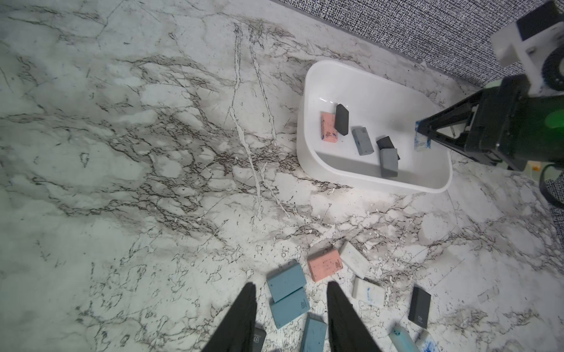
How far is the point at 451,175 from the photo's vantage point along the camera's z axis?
0.29 m

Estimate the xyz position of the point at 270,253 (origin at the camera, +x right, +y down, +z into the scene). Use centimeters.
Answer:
(-2.1, 8.5, 24.3)

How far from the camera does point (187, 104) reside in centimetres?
26.0

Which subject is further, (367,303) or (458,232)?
(458,232)

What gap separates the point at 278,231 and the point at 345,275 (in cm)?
10.8

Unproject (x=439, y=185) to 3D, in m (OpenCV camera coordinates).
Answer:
(0.220, 0.009, 0.288)

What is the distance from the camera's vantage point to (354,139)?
329 mm

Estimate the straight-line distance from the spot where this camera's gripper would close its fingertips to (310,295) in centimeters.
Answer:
17.4

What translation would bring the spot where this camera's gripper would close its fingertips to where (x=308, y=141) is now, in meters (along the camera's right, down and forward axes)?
(0.023, -0.091, 0.131)

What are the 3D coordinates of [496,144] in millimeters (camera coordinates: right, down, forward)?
(188, -30, 178)

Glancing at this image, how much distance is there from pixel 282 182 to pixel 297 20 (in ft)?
0.97

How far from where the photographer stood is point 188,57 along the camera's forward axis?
27.7 centimetres

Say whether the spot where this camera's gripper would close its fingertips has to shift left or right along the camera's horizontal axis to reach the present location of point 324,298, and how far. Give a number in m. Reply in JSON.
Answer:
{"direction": "right", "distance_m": 0.045}

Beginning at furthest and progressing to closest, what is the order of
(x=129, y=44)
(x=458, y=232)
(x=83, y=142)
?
1. (x=458, y=232)
2. (x=129, y=44)
3. (x=83, y=142)

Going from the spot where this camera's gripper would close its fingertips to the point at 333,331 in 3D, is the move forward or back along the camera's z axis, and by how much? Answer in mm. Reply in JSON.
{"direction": "back", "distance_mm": 18}

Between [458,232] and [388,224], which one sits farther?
[458,232]

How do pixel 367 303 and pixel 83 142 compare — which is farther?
pixel 367 303

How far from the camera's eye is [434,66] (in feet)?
1.52

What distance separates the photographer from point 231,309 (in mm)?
74

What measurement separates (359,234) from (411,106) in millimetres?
220

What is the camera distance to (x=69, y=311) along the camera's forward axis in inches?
6.97

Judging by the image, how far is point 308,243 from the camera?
261 mm

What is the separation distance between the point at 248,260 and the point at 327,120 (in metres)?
0.22

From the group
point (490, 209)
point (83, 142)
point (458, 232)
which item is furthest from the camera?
point (490, 209)

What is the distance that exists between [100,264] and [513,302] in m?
0.62

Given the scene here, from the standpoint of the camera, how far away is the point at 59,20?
0.24 metres

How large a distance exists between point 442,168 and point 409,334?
0.23 m
